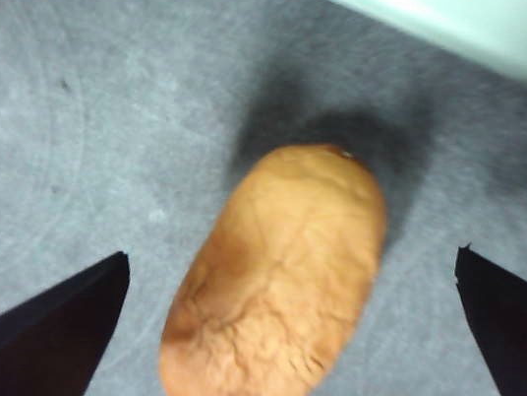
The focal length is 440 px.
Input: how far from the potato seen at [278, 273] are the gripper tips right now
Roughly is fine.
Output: 1 cm, roughly.
